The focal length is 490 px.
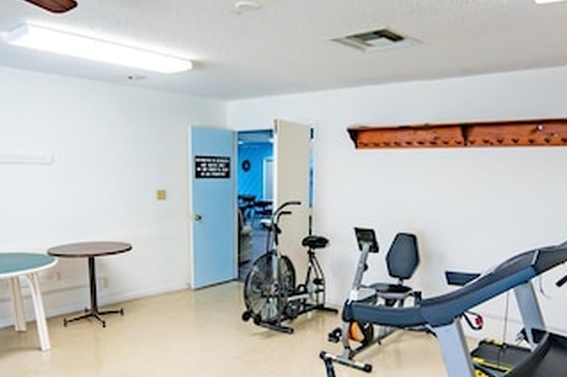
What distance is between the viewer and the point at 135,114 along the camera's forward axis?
5.82m

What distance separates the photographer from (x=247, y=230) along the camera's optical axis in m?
7.87

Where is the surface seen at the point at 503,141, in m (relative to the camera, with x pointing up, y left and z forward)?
(0.39, -1.90, 4.11)

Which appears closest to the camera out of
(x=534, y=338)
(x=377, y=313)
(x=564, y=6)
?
(x=377, y=313)

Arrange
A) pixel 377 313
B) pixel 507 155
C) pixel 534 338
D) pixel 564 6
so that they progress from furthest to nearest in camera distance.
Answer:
pixel 507 155, pixel 564 6, pixel 534 338, pixel 377 313

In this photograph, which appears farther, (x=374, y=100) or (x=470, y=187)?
(x=374, y=100)

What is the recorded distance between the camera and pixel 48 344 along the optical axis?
14.0 feet

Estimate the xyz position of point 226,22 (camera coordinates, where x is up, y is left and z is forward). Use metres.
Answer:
(0.96, 0.32, 3.10)

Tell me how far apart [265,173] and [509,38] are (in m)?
6.21

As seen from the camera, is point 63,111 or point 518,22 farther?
point 63,111

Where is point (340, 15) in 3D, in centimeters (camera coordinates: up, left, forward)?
(95, -33, 286)

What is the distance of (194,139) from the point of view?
6.22 m

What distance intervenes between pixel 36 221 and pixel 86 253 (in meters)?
0.76

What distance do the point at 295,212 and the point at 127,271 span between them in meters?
2.18

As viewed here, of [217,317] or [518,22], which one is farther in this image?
[217,317]

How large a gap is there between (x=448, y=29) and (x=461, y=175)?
1.76 m

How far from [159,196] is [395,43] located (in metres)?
3.60

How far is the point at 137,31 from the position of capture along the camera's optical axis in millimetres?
3418

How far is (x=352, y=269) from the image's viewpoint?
5379 mm

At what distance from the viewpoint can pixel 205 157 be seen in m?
6.32

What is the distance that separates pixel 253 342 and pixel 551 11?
11.1ft

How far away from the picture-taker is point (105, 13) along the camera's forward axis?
10.1 ft

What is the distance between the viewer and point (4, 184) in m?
4.87
